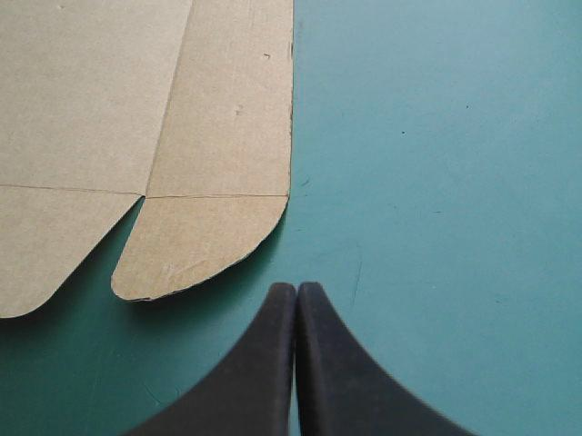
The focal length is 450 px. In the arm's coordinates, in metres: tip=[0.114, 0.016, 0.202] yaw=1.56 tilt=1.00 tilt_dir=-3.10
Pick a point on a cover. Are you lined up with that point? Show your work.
Cover: pixel (227, 118)
Where the gripper would land if lowered straight down: (311, 411)
Offset right in the picture ≈ -0.059 m
Offset up in the picture ≈ 0.204 m
Picture right, in the arm's axes = (cos(yaw), sin(yaw)) = (cos(1.56), sin(1.56)) = (0.011, 1.000)
Picture up, in the arm's axes = (-sin(yaw), cos(yaw)) = (-1.000, 0.011)
Move = offset right × picture right + offset up × picture up = -0.059 × (0.011, 1.000) + 0.204 × (-1.000, 0.011) = (-0.205, -0.057) m
New position = tip + move = (0.114, 0.016) + (-0.205, -0.057) = (-0.091, -0.041) m
Distance to move = √((-0.205)² + (-0.057)²) = 0.213 m
Lined up (within 0.02 m)? 0.213 ≥ 0.02, so no
